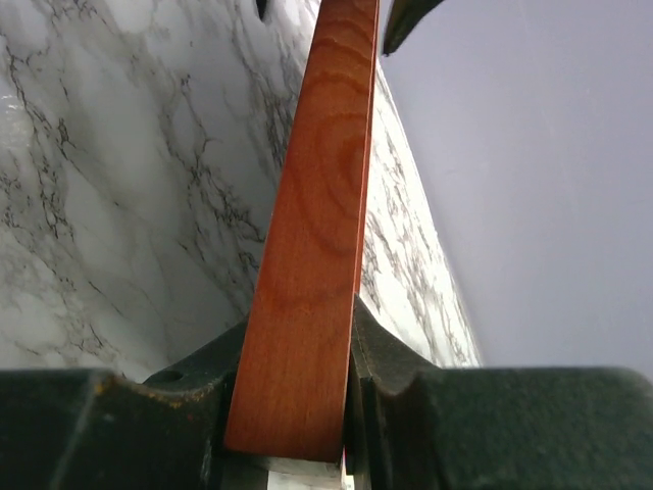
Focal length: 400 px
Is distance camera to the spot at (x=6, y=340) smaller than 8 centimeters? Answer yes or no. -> no
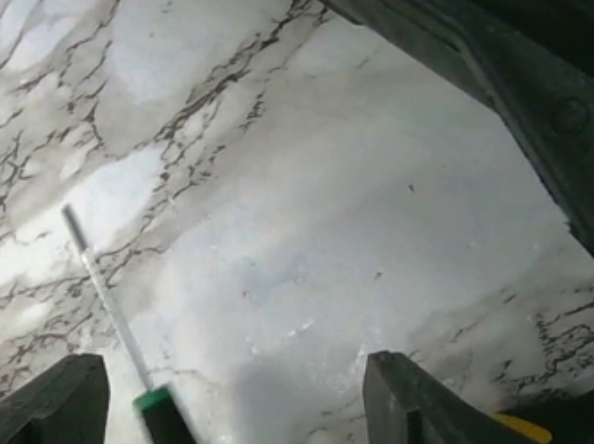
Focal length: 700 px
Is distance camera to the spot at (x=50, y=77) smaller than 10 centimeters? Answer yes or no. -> no
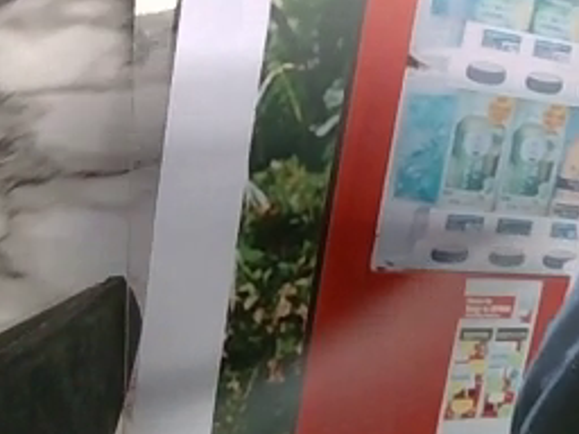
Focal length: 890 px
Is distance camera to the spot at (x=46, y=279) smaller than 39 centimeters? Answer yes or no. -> yes
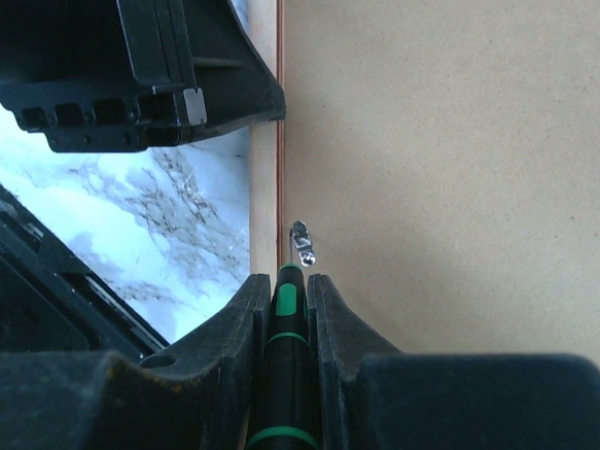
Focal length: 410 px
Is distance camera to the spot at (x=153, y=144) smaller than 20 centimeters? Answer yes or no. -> yes
